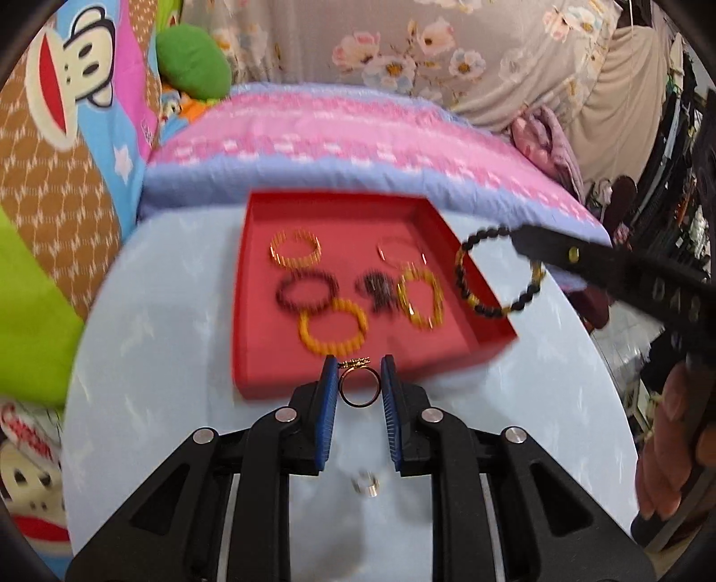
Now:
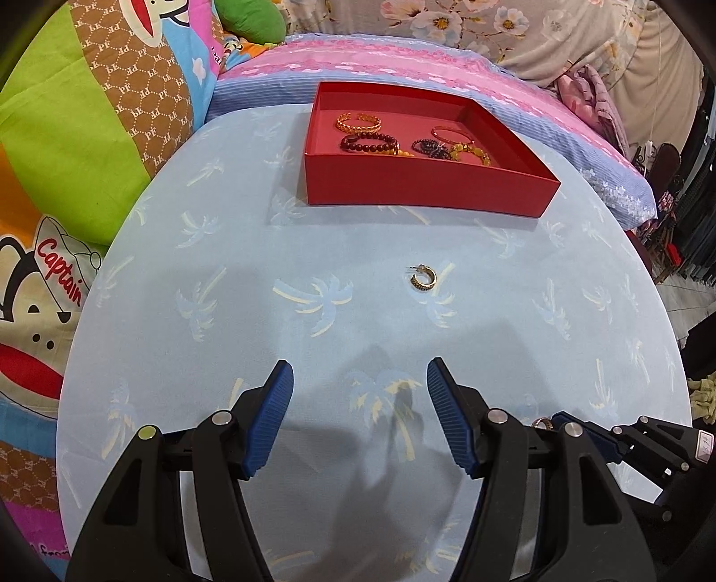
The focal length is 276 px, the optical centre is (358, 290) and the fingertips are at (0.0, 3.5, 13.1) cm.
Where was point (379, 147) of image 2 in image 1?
[317, 302]
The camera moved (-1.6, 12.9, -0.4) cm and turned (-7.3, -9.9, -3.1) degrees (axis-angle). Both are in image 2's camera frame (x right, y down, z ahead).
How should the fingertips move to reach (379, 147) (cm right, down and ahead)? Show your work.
Match in image 1: (317, 302)
Lens distortion: too large to triangulate
Depth ≈ 25.9 cm
Right of the camera ≈ 2.2 cm
Down from the camera ≈ -15.0 cm
From the fingertips = (right, down, depth) − fingertips = (2.2, -15.0, 25.9) − (0.0, 3.5, 13.1) = (2.2, -18.5, 12.8) cm
Would closing now pinch that exact spot? no
